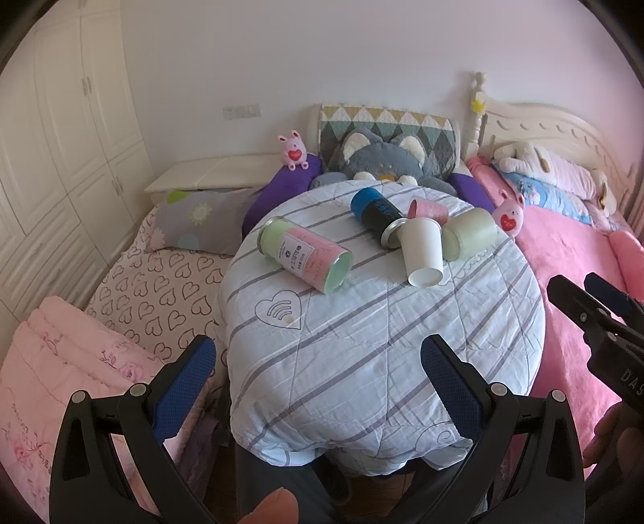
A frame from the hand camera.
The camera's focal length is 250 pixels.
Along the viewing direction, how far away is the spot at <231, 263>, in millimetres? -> About 412 millimetres.
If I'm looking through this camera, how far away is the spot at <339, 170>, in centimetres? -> It's about 104.9 centimetres away.
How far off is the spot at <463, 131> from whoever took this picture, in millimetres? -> Close to 1031 millimetres.
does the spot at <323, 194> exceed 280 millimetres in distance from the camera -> Yep
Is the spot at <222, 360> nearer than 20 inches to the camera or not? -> Nope
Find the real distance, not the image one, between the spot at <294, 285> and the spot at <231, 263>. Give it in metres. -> Around 0.131 metres, point to point.
